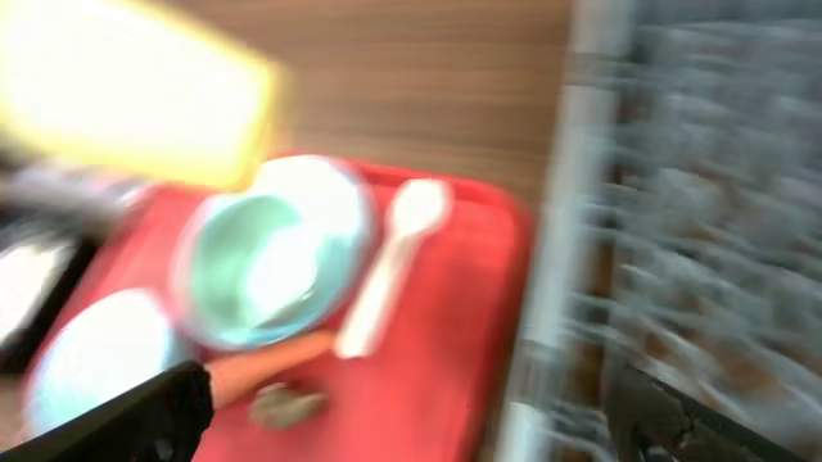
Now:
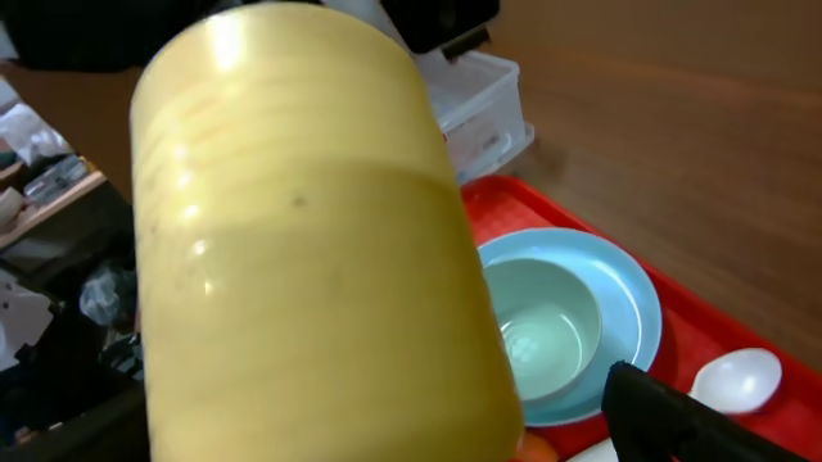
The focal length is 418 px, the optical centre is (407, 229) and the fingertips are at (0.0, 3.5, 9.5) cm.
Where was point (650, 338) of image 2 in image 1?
[358, 213]
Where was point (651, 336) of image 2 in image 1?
[358, 212]
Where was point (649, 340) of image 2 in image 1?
[358, 215]
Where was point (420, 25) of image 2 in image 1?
out of view
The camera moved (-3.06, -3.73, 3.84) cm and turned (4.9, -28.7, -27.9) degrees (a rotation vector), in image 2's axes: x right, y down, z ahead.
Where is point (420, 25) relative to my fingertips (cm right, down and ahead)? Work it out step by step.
In image 1: out of view, so can't triangulate
Depth ≈ 17.1 cm
Right of the camera = (x − centre x) × depth / focal length = (420 − 407) × 17.1 / 418 = 0.5 cm
Down from the camera = (y − centre y) × depth / focal length = (25 − 229) × 17.1 / 418 = -8.3 cm
Offset = (right, down, depth) − fingertips = (0.5, -8.3, 17.1) − (0.0, 3.5, 9.5) = (0.5, -11.8, 7.6) cm
Would the fingertips close on that exact spot? no
